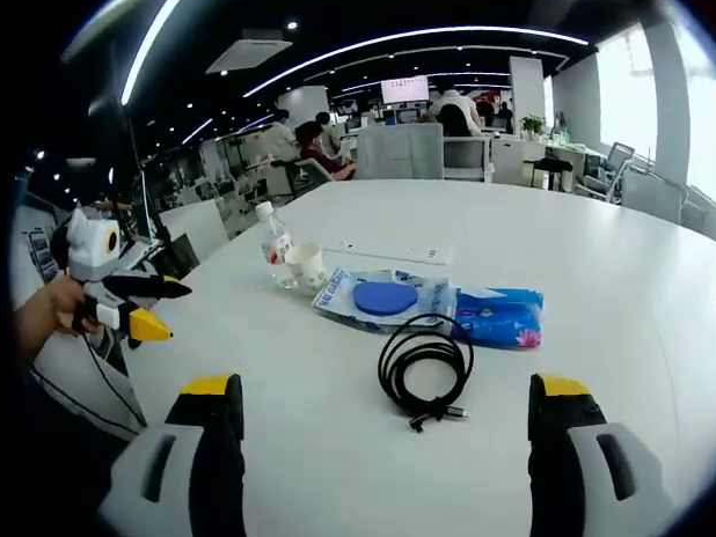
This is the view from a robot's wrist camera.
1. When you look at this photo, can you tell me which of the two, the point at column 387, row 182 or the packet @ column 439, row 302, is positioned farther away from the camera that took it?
the point at column 387, row 182
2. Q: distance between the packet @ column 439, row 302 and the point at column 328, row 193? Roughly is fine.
86 centimetres
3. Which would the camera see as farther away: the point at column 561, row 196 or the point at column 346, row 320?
the point at column 561, row 196
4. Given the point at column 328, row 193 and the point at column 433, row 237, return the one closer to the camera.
the point at column 433, row 237
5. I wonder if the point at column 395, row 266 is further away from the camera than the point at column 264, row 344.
yes
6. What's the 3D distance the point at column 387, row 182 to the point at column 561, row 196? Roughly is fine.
78 centimetres
